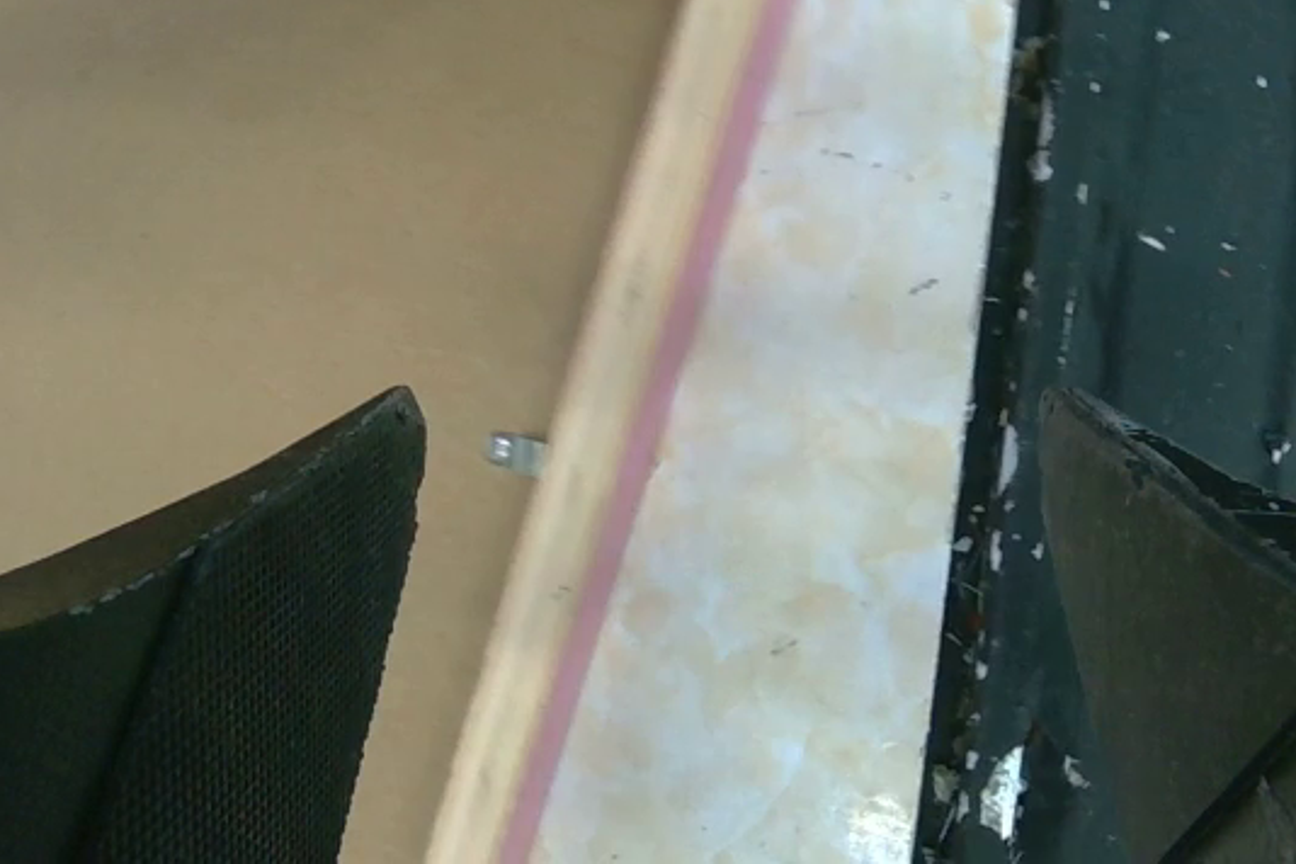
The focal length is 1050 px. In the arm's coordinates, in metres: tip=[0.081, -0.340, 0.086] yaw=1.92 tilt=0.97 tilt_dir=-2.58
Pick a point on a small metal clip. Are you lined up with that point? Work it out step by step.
Small metal clip: at (518, 452)
Where the gripper would land if lowered straight down: (828, 399)
Offset right in the picture ≈ -0.066 m
Offset up in the picture ≈ -0.013 m
Picture right, in the arm's axes = (cos(yaw), sin(yaw)) = (cos(1.92), sin(1.92)) = (-0.342, 0.940)
Picture up, in the arm's axes = (-sin(yaw), cos(yaw)) = (-0.940, -0.342)
Move = offset right × picture right + offset up × picture up = -0.066 × (-0.342, 0.940) + (-0.013) × (-0.940, -0.342) = (0.035, -0.058) m
Target = tip + move = (0.081, -0.340) + (0.035, -0.058) = (0.116, -0.398) m
Distance to move = √(0.035² + (-0.058)²) = 0.068 m
Lined up (within 0.02 m)? 0.068 ≥ 0.02, so no
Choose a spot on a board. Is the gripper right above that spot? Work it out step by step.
Board: at (144, 183)
Where the gripper would land if lowered straight down: (828, 399)
Offset right in the picture ≈ -0.171 m
Offset up in the picture ≈ 0.050 m
Picture right, in the arm's axes = (cos(yaw), sin(yaw)) = (cos(1.92), sin(1.92)) = (-0.342, 0.940)
Picture up, in the arm's axes = (-sin(yaw), cos(yaw)) = (-0.940, -0.342)
Move = offset right × picture right + offset up × picture up = -0.171 × (-0.342, 0.940) + 0.050 × (-0.940, -0.342) = (0.011, -0.178) m
Target = tip + move = (0.081, -0.340) + (0.011, -0.178) = (0.092, -0.518) m
Distance to move = √(0.011² + (-0.178)²) = 0.178 m
Lined up (within 0.02 m)? 0.178 ≥ 0.02, so no
